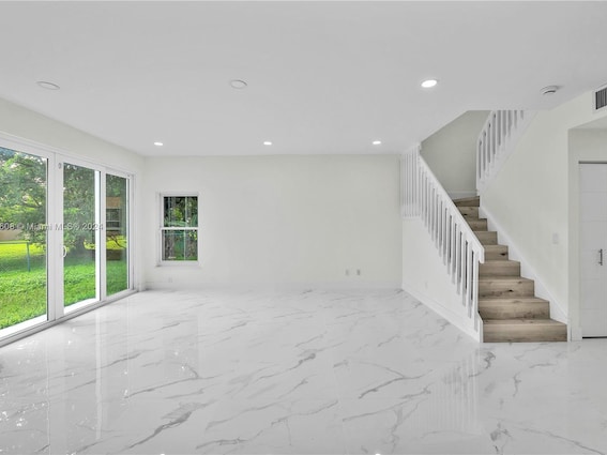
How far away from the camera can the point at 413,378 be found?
2564 mm

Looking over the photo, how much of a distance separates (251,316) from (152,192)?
3.39 meters

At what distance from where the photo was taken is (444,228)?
425cm

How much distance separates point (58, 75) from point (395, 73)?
2.86m

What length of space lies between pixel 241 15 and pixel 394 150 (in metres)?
4.10

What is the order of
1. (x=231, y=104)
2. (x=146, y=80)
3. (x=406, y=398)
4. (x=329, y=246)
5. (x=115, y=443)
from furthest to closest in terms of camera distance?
1. (x=329, y=246)
2. (x=231, y=104)
3. (x=146, y=80)
4. (x=406, y=398)
5. (x=115, y=443)

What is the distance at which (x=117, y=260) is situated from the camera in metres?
5.49

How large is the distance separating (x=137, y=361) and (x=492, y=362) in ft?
10.6

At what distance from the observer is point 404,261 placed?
5.80 metres

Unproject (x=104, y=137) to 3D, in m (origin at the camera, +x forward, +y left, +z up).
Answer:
(4.74, 2.92, 1.32)

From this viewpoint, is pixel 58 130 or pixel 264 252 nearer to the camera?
pixel 58 130

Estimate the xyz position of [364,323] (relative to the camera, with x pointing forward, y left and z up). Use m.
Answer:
(3.95, -0.76, -1.19)

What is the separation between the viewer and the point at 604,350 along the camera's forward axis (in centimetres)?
309

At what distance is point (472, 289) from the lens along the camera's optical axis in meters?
3.60

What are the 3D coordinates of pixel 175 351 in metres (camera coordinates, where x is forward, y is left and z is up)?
(3.14, 1.25, -1.21)

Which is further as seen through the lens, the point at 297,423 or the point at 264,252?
the point at 264,252

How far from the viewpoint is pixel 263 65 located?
2.56 metres

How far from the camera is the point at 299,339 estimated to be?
3.44m

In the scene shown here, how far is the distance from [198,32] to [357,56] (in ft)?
3.72

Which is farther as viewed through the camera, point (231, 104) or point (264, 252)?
point (264, 252)

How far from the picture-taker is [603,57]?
240 cm

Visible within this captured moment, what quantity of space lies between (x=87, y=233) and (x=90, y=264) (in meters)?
0.49

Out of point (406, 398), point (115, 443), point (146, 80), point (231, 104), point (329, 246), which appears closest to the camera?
point (115, 443)
